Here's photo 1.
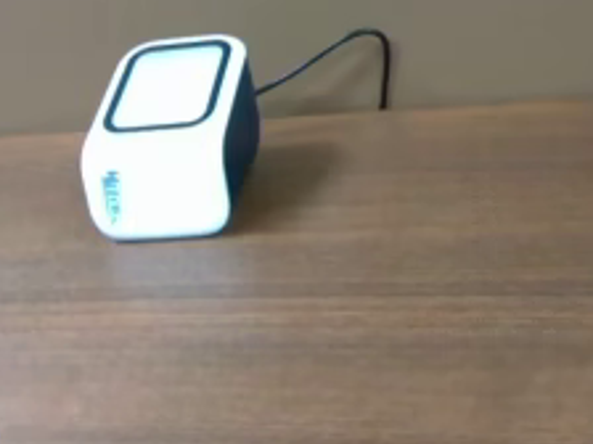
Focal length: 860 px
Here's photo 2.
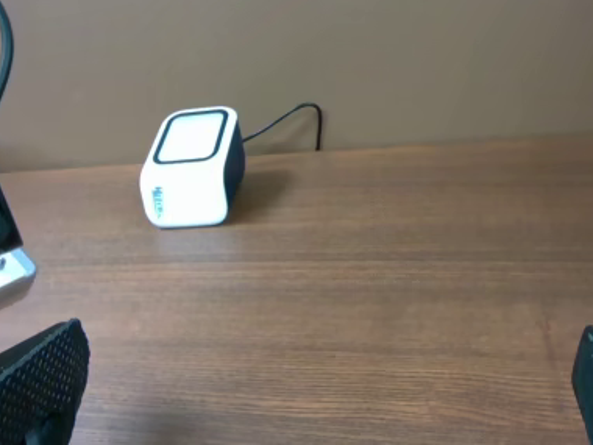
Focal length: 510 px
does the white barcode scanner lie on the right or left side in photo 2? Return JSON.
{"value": "left"}

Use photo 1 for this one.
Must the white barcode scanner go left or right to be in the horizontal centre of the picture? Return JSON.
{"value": "right"}

